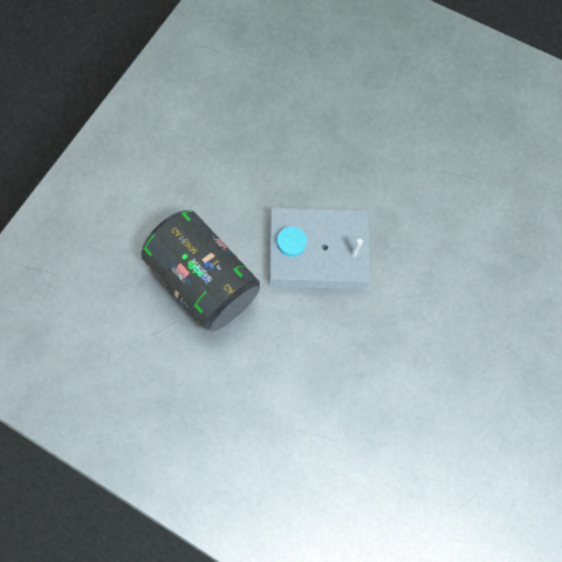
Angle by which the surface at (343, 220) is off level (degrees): 0
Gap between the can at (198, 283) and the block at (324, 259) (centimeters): 2
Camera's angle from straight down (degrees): 21
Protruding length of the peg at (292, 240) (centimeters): 1
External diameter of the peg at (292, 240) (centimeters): 3
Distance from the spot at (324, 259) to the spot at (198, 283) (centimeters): 15
